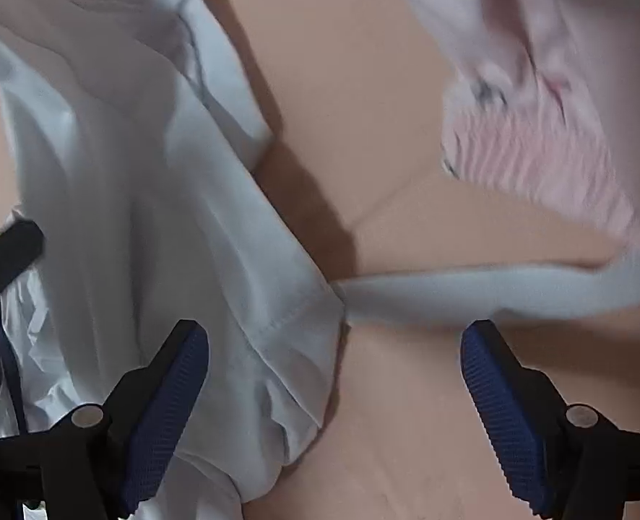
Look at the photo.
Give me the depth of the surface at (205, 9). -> 17.8 cm
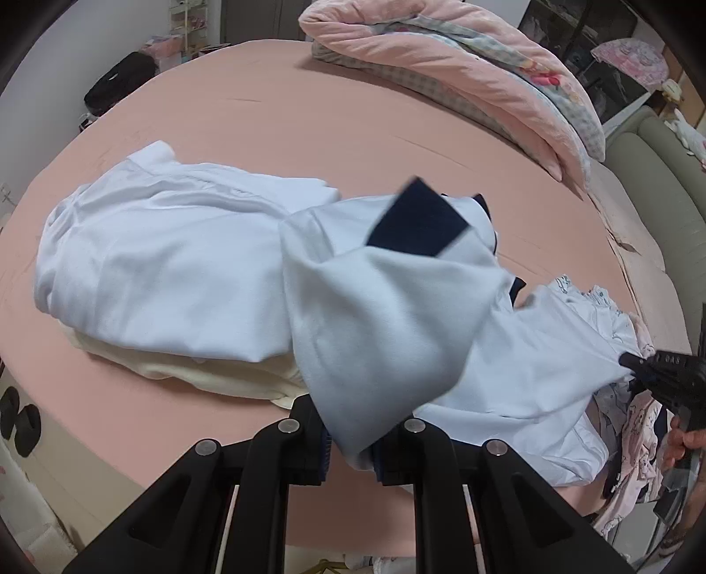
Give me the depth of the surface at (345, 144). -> 37.3 cm
